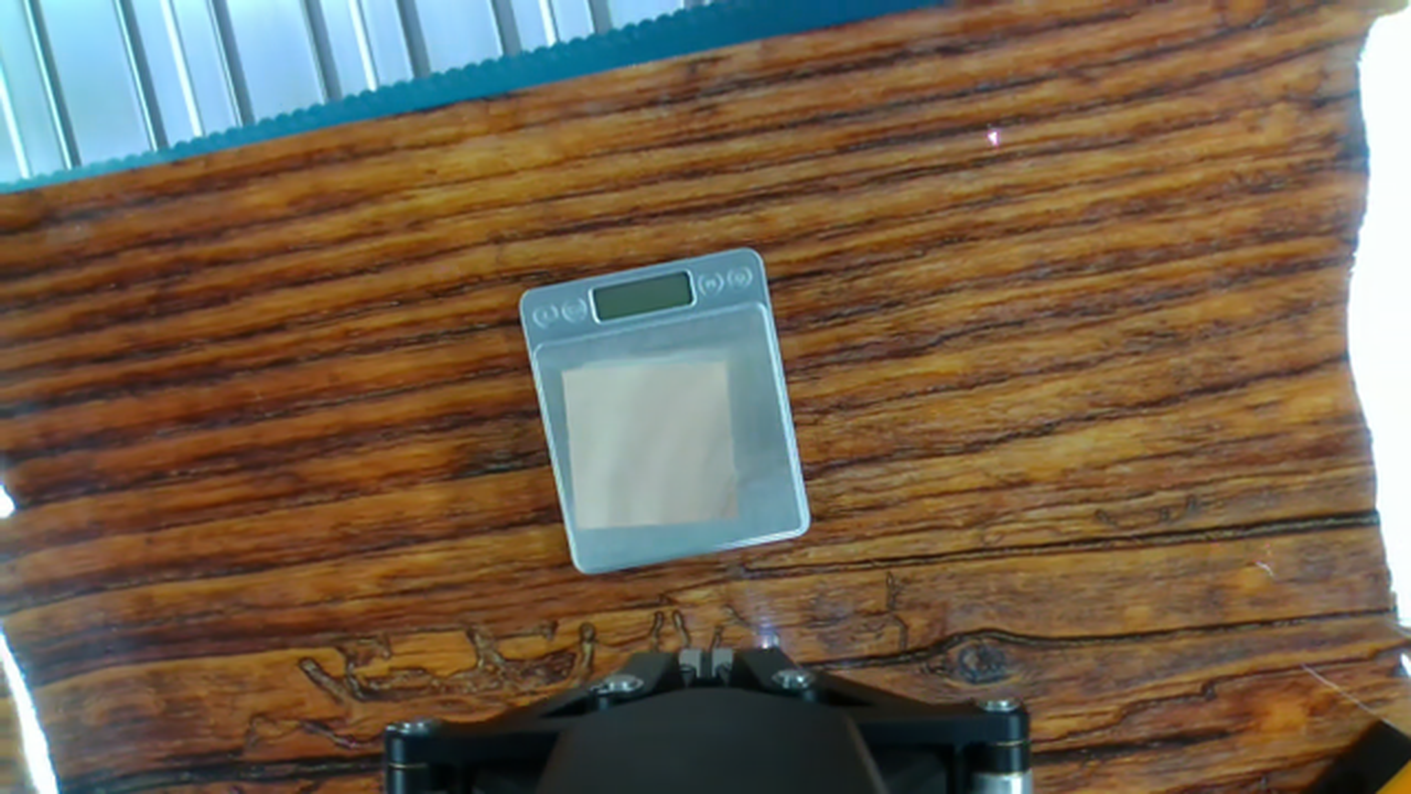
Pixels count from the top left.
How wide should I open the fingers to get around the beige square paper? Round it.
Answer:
0.07 meters
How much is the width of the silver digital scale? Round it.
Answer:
0.10 meters
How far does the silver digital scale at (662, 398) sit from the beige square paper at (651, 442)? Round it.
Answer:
0.02 meters
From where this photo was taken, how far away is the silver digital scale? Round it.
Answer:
0.43 meters
